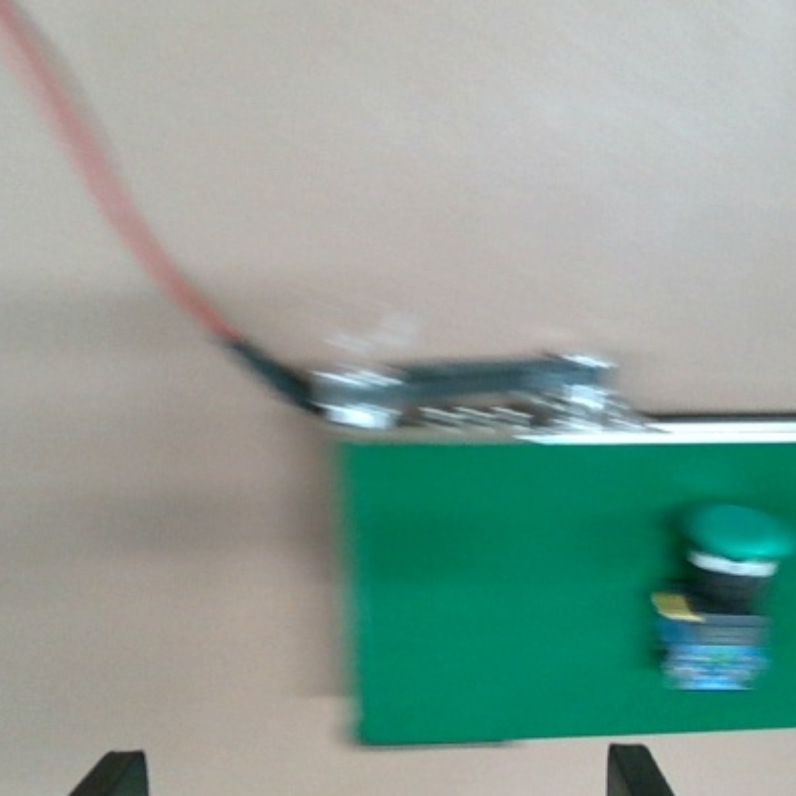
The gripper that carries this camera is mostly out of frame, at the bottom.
Q: Check the distance from my fingertips to the green-capped button. In mm, please. No need to be exact.
A: 222 millimeters.
